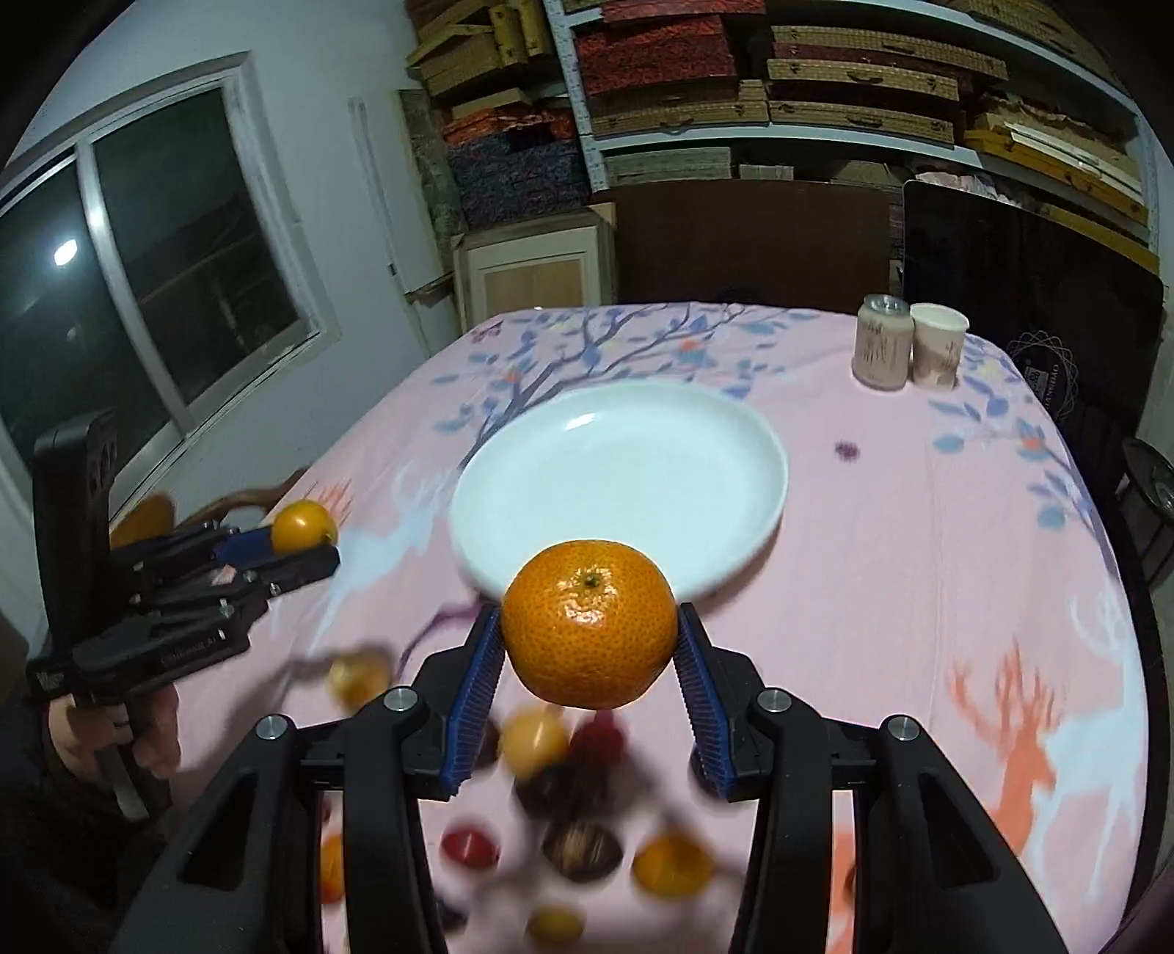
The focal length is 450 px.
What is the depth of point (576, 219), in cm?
123.5
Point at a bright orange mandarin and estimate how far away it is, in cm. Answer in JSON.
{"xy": [589, 632], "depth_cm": 10.2}
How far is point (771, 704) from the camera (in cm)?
7.1
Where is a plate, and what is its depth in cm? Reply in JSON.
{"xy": [624, 478], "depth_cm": 37.4}
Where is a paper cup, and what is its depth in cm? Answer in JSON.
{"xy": [938, 347], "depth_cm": 35.0}
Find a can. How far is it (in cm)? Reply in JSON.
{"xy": [881, 342], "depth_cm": 37.3}
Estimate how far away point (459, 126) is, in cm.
122.2
